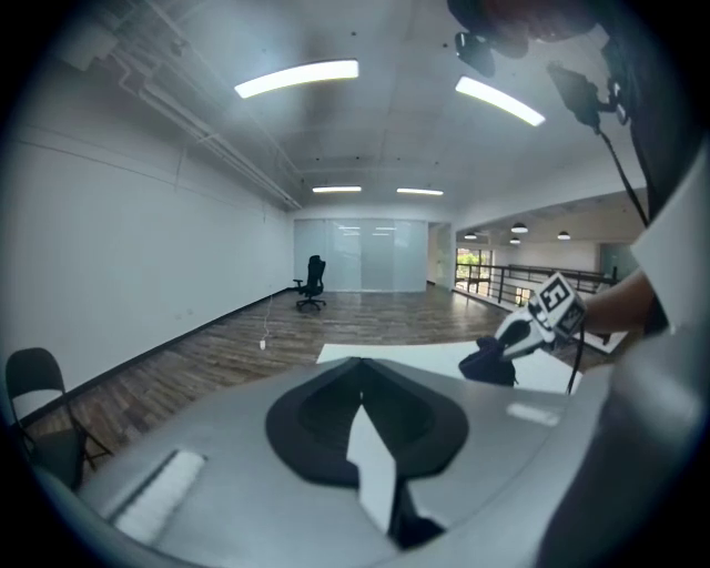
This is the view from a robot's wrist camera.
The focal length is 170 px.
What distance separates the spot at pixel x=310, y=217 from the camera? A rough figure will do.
465 centimeters
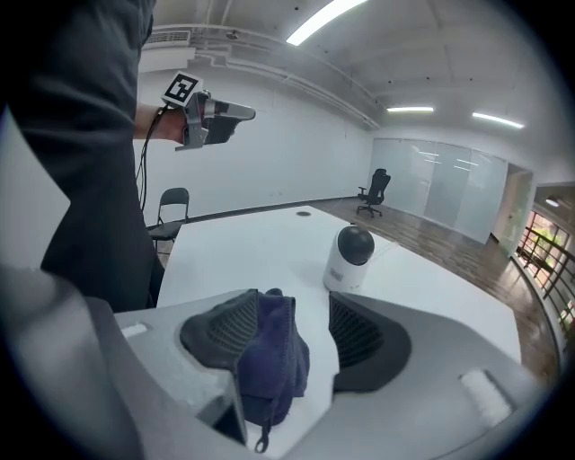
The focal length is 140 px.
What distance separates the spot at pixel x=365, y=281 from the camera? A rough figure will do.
24 centimeters
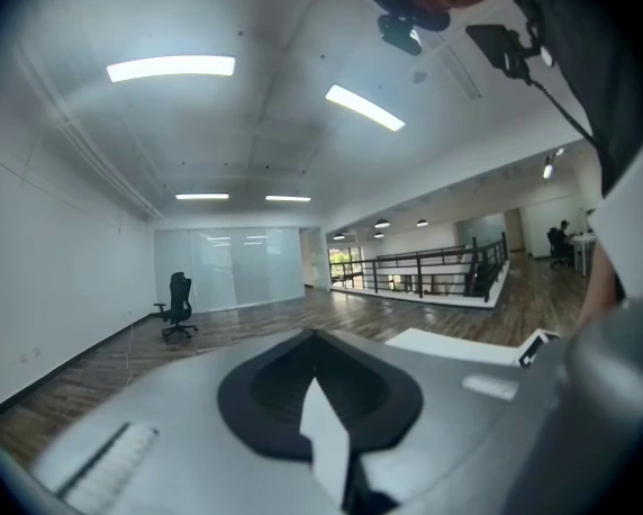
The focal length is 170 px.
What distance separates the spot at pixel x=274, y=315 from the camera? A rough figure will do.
330 centimeters
